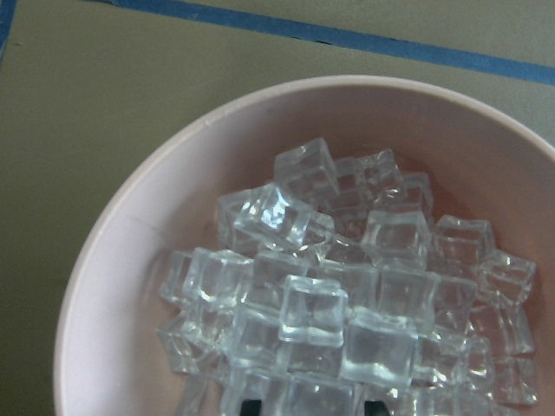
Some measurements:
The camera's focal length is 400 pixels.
<question>Can you see whether the surface at (251,166) or the pink bowl near (114,260) is farther from the camera?
Options: the surface at (251,166) | the pink bowl near (114,260)</question>
<answer>the surface at (251,166)</answer>
<question>Work out how far the pink bowl near (114,260) is from the ice near (347,286).
Options: 16.4 centimeters | 9.3 centimeters</question>
<answer>9.3 centimeters</answer>
<question>What's the camera's distance to the surface at (238,204)?
Options: 18.0 centimeters | 9.8 centimeters</question>
<answer>18.0 centimeters</answer>
<question>Need depth of the ice near (347,286) from the camera.
Options: 33.5 centimeters | 16.8 centimeters</question>
<answer>16.8 centimeters</answer>
